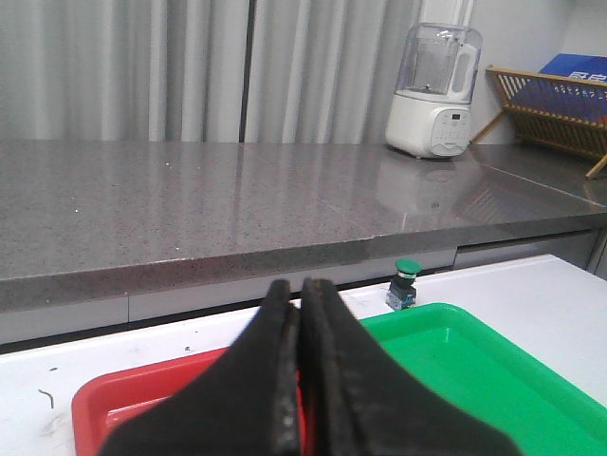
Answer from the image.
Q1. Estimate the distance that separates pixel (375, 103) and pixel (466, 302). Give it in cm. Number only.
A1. 83.3

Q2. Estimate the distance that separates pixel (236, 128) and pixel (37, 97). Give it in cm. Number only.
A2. 47.0

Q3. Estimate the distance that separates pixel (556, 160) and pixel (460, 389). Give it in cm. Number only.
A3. 130.6

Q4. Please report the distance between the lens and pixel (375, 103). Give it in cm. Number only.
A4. 146.0

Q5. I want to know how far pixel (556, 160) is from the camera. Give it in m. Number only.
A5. 1.620

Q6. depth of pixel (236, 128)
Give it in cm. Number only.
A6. 127.4

